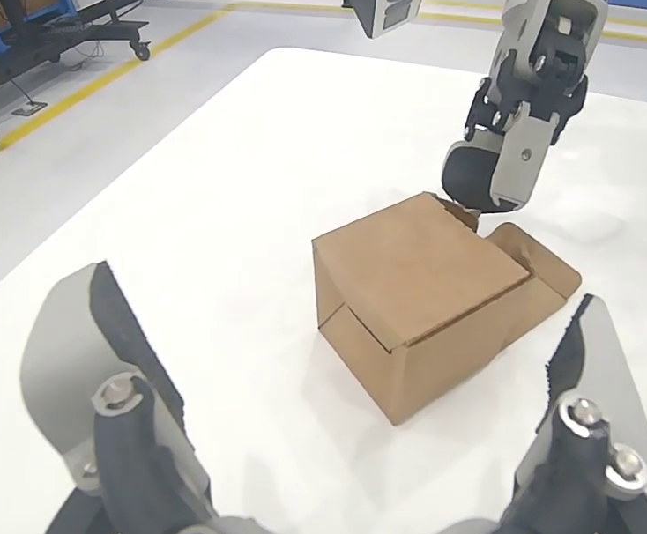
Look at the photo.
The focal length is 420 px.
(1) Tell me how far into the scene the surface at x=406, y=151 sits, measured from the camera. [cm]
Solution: Maybe 43.5 cm.
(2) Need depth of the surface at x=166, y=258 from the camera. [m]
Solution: About 0.332 m.
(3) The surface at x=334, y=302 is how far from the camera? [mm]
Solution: The camera is 225 mm from the surface at x=334, y=302.
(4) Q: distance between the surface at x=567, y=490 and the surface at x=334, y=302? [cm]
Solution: Straight line: 16.4 cm.
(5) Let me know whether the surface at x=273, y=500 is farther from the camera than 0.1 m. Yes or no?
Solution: yes
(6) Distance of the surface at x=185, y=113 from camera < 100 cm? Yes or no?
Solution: no
